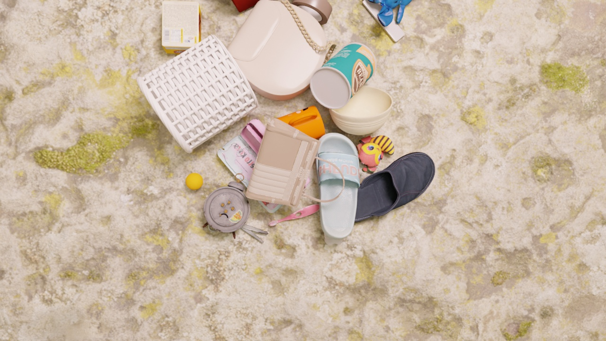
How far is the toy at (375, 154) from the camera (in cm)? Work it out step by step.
Endpoints: (370, 135), (370, 173)
Physical size ≈ 9.3 cm
Size in the image = 173 - 135 = 38 px
Focal length ≈ 430 px
Depth = focal length · physical size / size in the image = 430 · 9.3 / 38 = 105.2 cm
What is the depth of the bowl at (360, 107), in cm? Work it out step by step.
Endpoints: (339, 128), (389, 95)
Physical size ≈ 14.2 cm
Size in the image = √((389 - 339)² + (128 - 95)²) = 60 px
Depth = focal length · physical size / size in the image = 430 · 14.2 / 60 = 101.8 cm
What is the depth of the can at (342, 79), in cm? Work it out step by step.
Endpoints: (317, 101), (369, 49)
Physical size ≈ 17.0 cm
Size in the image = √((369 - 317)² + (101 - 49)²) = 74 px
Depth = focal length · physical size / size in the image = 430 · 17.0 / 74 = 98.8 cm
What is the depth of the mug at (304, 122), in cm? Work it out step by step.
Endpoints: (278, 119), (315, 106)
Physical size ≈ 9.0 cm
Size in the image = √((315 - 278)² + (119 - 106)²) = 39 px
Depth = focal length · physical size / size in the image = 430 · 9.0 / 39 = 99.2 cm
